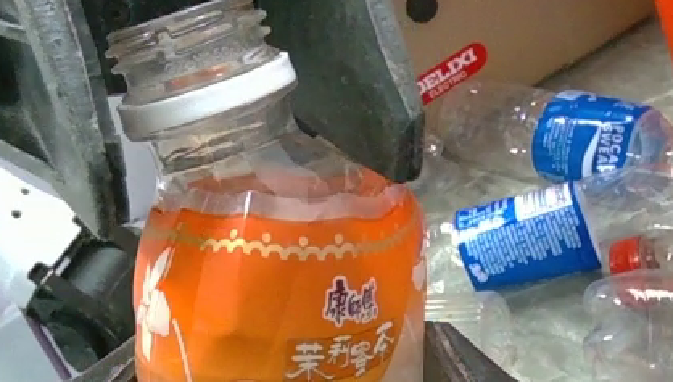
[request] Please report the distance between the lens and the surface at x=604, y=53. Report lengths in inches. Roughly is fine. Answer in JSON.
[reply] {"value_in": 24}
[request] How far does the surface at x=528, y=234 lie from the point of view of this shot, in inches? Roughly is fine. Answer in JSON.
[reply] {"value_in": 16}
[request] Estimate how far from the lens the surface at x=433, y=192 is. Report lengths in inches. Roughly is fine. Answer in JSON.
[reply] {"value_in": 21}
